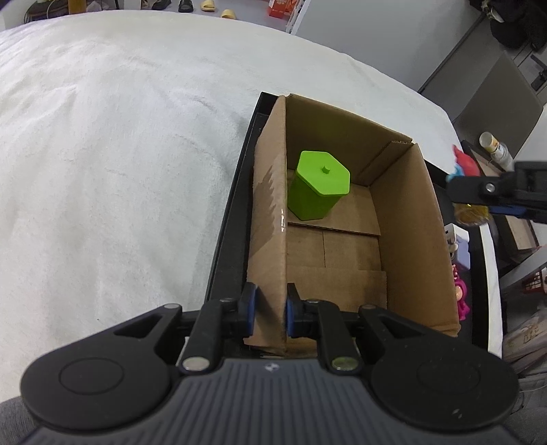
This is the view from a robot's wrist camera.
The image puts the spot at [80, 176] at a depth of 8.3 inches.
Measured from the camera, the farther of the spot at [395, 233] and the spot at [352, 49] is the spot at [352, 49].
Measured from the camera, the farther of the spot at [342, 116] and the spot at [357, 170] is the spot at [357, 170].
The depth of the spot at [230, 263] is 8.7 inches.
The camera depth at the spot at [269, 164] is 7.4 inches.
The distance from the spot at [357, 170] to the spot at [342, 116] is 3.0 inches.
